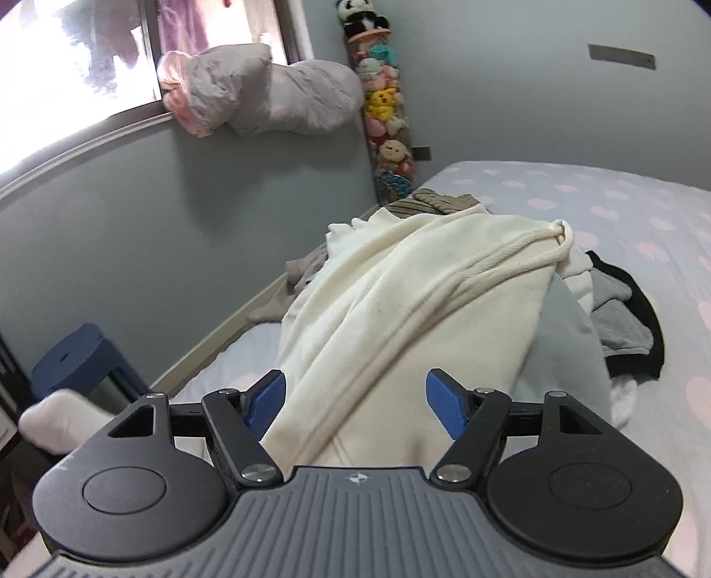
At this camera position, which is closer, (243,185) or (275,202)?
(243,185)

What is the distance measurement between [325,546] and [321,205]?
170.9cm

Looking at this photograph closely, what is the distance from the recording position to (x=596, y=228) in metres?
0.51

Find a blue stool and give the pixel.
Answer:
(75, 360)

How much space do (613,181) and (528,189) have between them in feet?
1.13

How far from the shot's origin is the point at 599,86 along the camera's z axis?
1.15 metres

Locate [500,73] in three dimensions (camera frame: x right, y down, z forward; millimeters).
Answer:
(802, -1254, 1427)

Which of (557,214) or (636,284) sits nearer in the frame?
(636,284)

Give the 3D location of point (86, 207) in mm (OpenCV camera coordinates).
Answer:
(-837, -275, 738)

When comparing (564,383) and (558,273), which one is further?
(558,273)

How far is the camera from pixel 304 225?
158.3cm

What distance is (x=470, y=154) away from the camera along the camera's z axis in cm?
181.0

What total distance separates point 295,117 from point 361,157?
712 millimetres

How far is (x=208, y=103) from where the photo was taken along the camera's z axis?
81.0 cm

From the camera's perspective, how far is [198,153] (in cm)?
104.5

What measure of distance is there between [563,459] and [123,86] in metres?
1.50

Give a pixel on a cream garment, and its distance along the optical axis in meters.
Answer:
(400, 311), 0.199 meters

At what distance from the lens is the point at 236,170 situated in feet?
3.93

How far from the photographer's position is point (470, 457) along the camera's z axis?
6.5 centimetres
